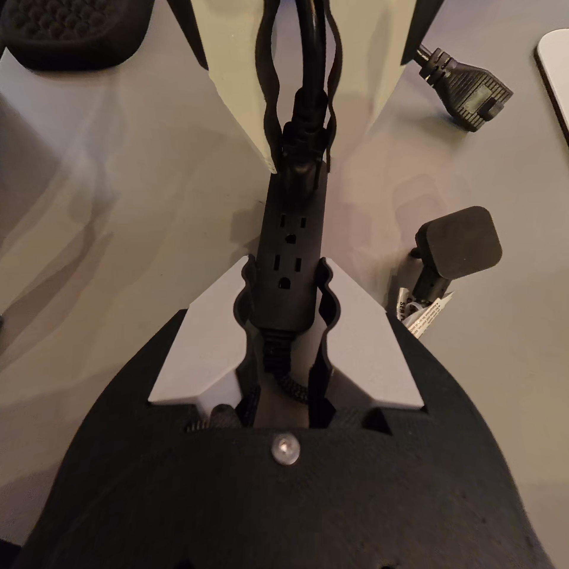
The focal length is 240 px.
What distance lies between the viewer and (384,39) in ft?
0.260

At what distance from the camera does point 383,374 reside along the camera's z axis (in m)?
0.069

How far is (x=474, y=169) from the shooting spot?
0.185 metres

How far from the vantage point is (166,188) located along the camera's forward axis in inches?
7.36

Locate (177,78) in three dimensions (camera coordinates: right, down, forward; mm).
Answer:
(-98, -189, 218)

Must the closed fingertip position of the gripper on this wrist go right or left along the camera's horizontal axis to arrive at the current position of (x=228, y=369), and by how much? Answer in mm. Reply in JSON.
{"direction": "left", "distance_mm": 17}

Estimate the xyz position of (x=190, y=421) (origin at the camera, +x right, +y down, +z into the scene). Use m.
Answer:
(-0.024, 0.034, 0.060)

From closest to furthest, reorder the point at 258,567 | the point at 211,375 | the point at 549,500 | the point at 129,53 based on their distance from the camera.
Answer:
the point at 258,567, the point at 211,375, the point at 549,500, the point at 129,53

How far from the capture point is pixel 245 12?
0.079 meters

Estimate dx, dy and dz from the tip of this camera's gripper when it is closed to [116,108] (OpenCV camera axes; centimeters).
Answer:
(-14.8, -14.0, 5.8)

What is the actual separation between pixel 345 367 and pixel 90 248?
0.197 metres

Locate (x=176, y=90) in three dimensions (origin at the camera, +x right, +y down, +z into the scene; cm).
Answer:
(-9.7, -17.4, 21.4)

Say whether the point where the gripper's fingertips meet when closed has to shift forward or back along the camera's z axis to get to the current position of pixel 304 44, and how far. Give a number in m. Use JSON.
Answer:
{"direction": "back", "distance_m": 0.066}

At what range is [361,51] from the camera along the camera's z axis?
82mm

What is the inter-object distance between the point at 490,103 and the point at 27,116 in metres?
0.375

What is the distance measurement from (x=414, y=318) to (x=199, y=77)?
0.270m

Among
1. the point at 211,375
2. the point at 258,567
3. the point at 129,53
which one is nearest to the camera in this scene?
the point at 258,567

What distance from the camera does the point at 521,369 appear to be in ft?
0.477

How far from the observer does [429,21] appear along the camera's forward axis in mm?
74

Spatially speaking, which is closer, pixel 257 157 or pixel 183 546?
pixel 183 546

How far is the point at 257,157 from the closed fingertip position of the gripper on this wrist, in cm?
9.9

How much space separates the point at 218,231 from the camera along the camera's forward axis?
176mm

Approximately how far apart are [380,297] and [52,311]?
222 mm

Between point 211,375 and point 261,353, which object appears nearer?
point 211,375

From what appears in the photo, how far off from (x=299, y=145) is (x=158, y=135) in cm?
15.3

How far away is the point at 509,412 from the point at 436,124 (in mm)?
215

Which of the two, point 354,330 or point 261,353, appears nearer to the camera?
point 354,330
